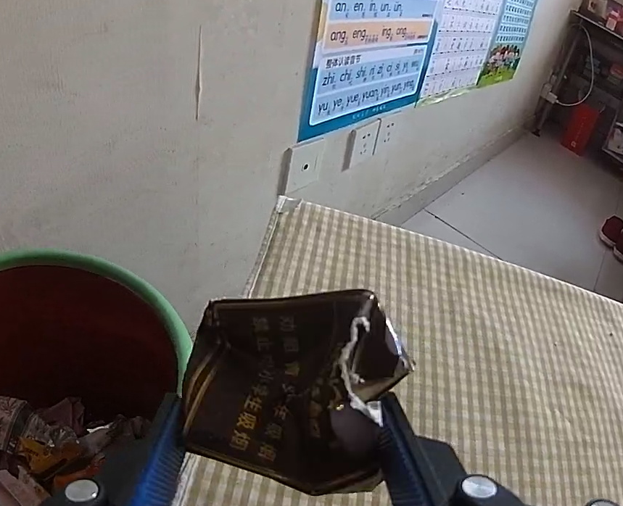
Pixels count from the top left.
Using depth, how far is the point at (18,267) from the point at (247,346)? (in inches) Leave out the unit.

11.4

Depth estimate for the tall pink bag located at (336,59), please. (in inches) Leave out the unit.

Not in the image.

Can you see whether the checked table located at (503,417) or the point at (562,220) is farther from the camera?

point at (562,220)

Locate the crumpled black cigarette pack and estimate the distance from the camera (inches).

(286,391), 4.1 in

